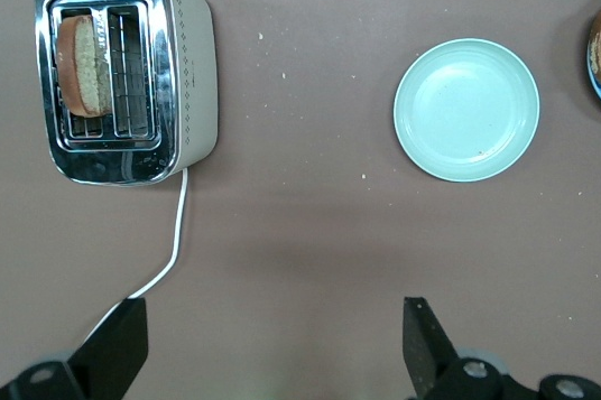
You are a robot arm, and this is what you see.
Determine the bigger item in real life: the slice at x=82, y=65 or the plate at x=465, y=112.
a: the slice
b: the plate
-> b
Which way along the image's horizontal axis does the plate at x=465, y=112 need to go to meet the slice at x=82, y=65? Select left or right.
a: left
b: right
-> a
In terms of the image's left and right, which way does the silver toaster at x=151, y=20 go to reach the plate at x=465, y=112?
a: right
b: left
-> a
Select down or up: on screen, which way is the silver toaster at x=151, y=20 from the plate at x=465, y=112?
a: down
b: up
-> b
